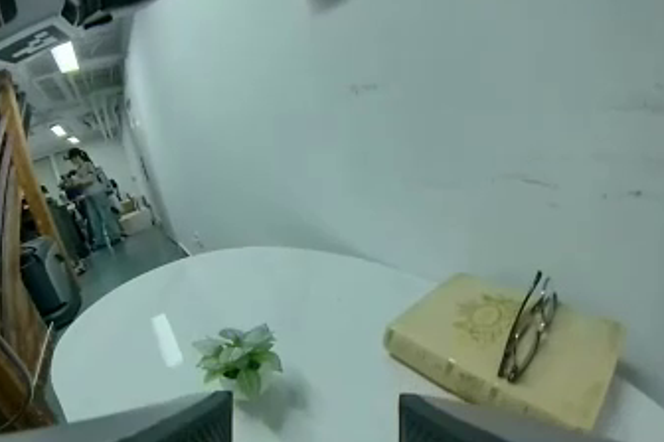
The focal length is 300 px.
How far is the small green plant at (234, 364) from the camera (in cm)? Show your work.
Real span ≈ 7.5 cm
Opposite edges: (203, 371), (276, 356)
Apparent span = sqrt((276 - 203)^2 + (371 - 356)^2) = 75 px
Distance from the camera = focal length * real span / apparent span = 300 * 7.5 / 75 = 30.0 cm
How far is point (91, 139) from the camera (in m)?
3.932
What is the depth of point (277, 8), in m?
0.510
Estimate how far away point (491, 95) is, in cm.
28.4
